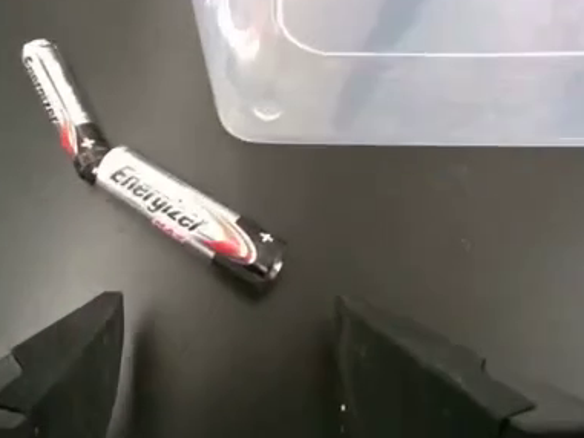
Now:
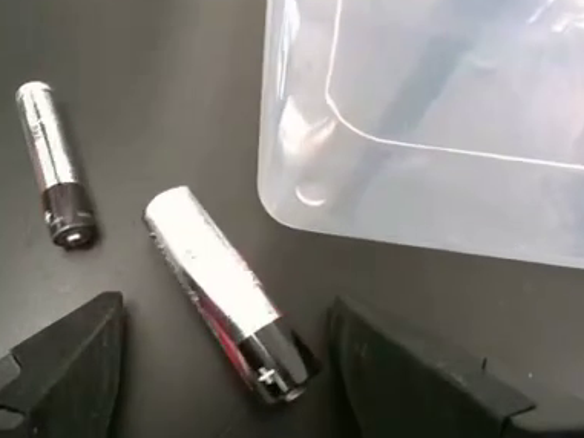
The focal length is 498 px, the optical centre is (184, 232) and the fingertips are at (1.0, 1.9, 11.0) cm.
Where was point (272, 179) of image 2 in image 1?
[228, 103]
